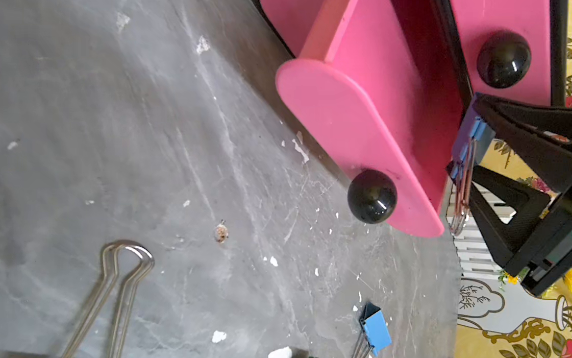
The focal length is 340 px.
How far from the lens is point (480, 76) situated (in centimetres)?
20.1

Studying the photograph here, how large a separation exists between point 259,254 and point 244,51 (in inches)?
5.09

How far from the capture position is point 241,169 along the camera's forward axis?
0.778 feet

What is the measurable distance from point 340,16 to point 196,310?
166 mm

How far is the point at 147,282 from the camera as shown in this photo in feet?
0.610

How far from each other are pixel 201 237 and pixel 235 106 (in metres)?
0.082

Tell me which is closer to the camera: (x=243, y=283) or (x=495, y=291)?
(x=243, y=283)

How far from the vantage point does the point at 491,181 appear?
0.776 feet

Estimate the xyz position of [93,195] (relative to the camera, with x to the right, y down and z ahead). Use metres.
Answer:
(-0.083, 0.008, 0.172)

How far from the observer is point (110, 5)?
0.184 meters

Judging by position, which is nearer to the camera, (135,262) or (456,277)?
(135,262)

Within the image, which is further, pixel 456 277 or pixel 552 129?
pixel 456 277

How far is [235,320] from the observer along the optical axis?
0.226 metres

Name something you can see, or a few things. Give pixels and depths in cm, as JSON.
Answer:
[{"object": "top knob", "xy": [502, 61], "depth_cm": 18.5}]

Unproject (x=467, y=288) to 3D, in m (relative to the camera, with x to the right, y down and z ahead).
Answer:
(0.424, 0.240, 0.721)

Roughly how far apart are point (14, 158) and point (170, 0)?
0.107m

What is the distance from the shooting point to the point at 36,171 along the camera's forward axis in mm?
158

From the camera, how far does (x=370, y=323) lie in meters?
0.340
